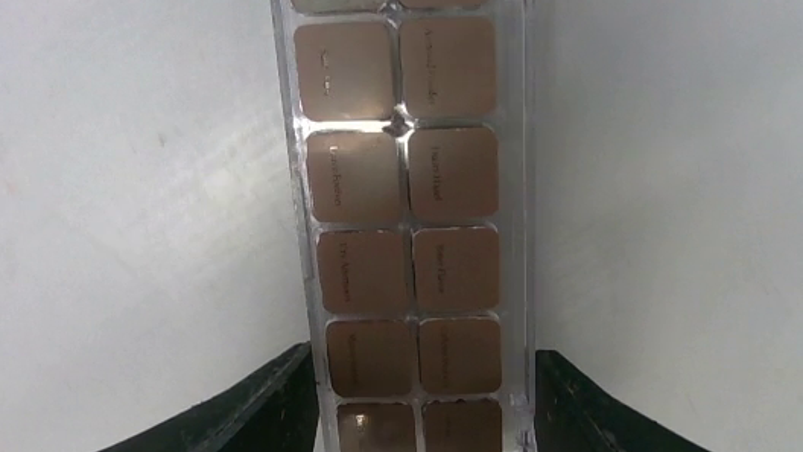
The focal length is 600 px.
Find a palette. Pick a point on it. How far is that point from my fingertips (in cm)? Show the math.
Where the fingertips would meet: pixel (428, 360), depth ~ 14.9 cm
Palette: pixel (403, 12), depth ~ 11.1 cm
Ahead = object depth - fingertip depth = 11.1 - 14.9 = -3.8 cm
Right of the fingertips ~ -0.3 cm
Down from the fingertips ~ -7.0 cm
Distance = sqrt(ahead**2 + right**2 + down**2) = sqrt((-3.8)**2 + (-0.3)**2 + (-7.0)**2) = 8.0 cm
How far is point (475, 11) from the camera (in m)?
0.112
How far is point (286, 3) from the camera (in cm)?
11.0
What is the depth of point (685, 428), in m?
0.163
